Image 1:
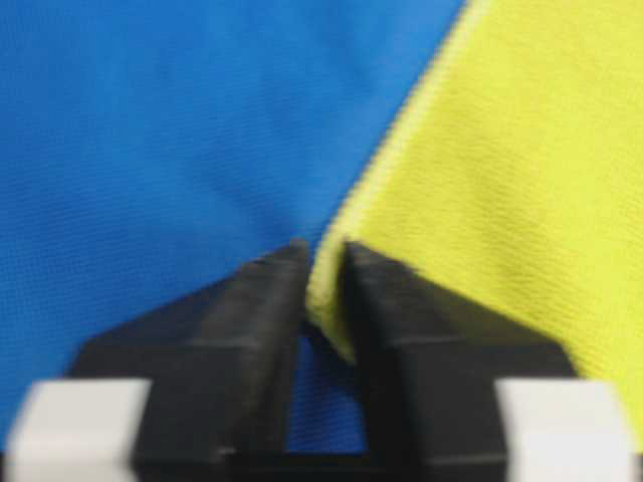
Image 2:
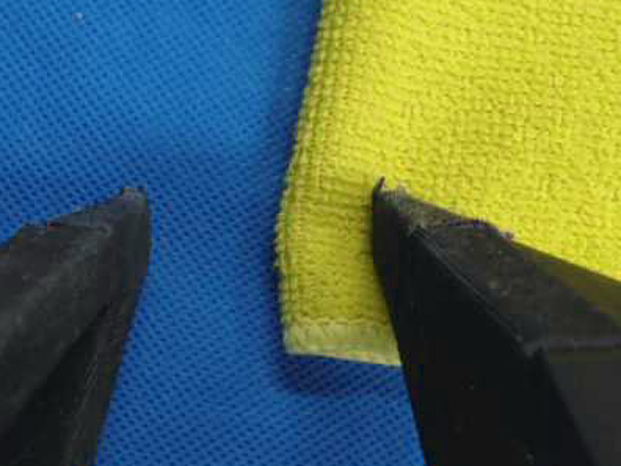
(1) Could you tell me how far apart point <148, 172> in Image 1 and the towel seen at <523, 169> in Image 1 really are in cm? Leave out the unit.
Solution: 10
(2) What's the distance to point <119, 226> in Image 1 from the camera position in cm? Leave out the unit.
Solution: 17
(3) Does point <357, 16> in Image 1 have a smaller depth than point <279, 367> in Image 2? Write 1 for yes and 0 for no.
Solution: 0
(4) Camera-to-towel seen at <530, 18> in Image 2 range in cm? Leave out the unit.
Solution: 17
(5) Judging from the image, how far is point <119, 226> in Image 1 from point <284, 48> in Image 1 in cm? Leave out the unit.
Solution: 7
